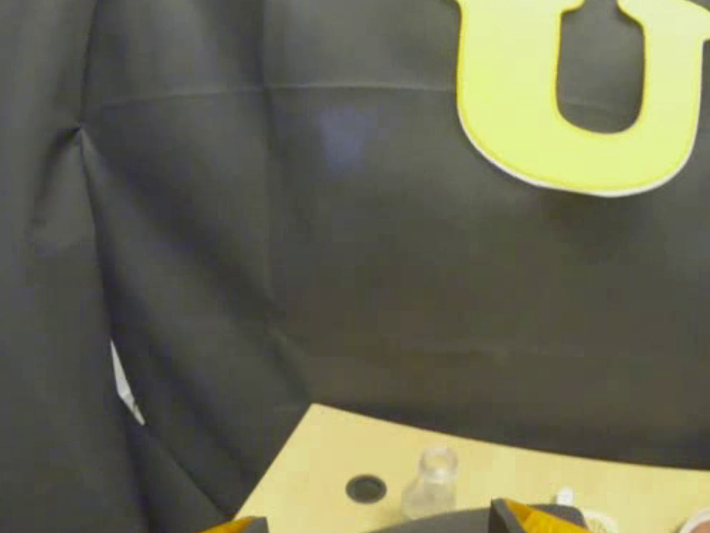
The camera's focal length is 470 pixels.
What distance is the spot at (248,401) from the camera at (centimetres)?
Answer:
Roughly 76.0cm.
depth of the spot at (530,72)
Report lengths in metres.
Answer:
Roughly 0.467m.
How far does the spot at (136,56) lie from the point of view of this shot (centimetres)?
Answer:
Roughly 55.8cm.
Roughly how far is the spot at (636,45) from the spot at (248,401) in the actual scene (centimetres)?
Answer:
Roughly 85.3cm.
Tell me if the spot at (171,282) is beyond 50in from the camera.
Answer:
No.
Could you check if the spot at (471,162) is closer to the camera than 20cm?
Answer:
No.
